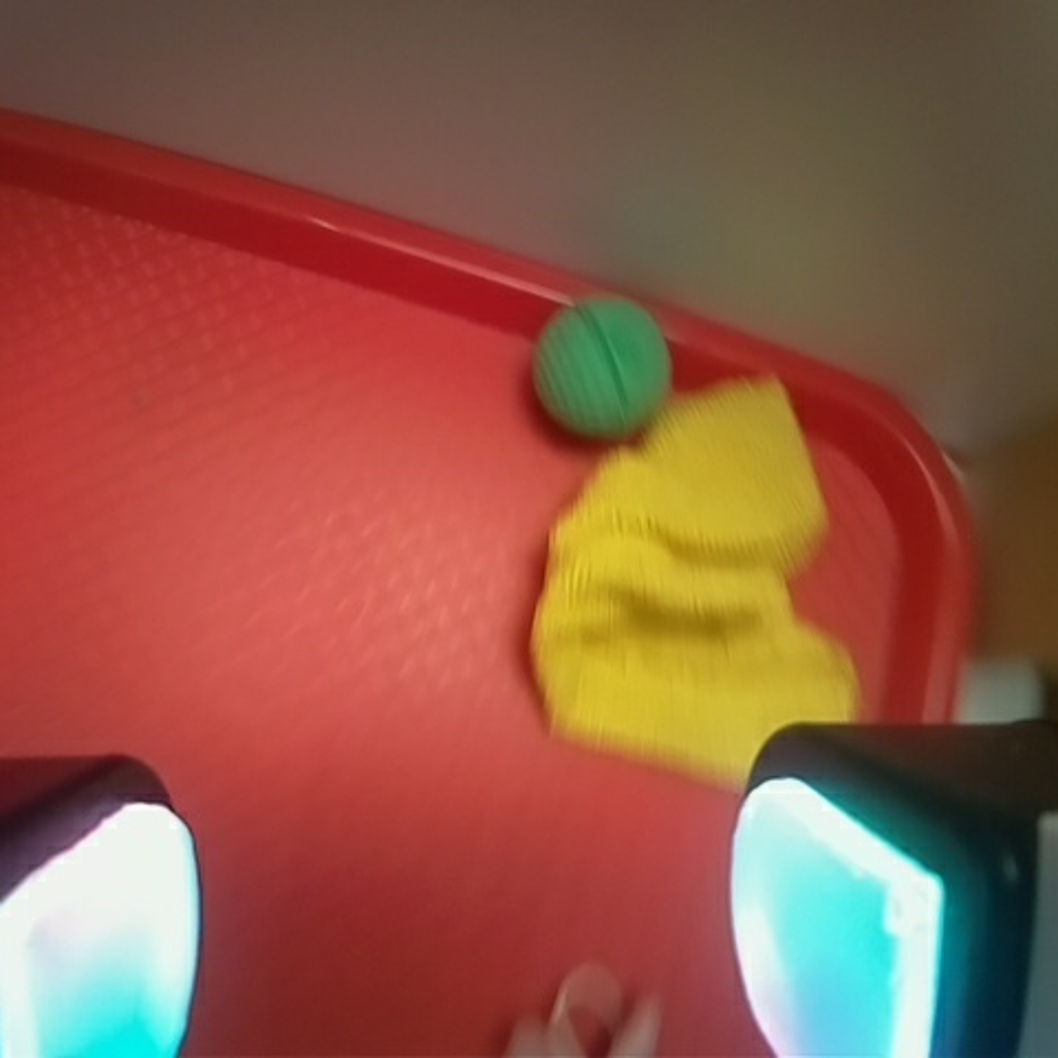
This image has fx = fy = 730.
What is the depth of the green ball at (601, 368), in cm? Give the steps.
True size ≈ 3.8 cm
Edges: (534, 368), (668, 368)
Apparent size = 668 - 534 = 134 px
Depth = focal length * true size / apparent size = 730 * 3.8 / 134 = 20.7 cm
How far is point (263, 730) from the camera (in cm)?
19.9
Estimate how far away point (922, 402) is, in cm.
21.9
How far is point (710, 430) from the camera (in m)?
0.208
